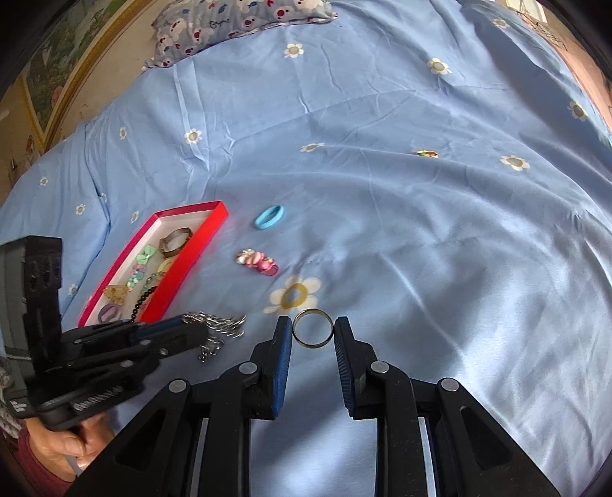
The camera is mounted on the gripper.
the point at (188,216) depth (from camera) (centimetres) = 38.0
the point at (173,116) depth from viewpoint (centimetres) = 45.5
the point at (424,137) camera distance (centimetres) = 30.0
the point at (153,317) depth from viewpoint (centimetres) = 22.6
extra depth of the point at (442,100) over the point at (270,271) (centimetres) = 9.8
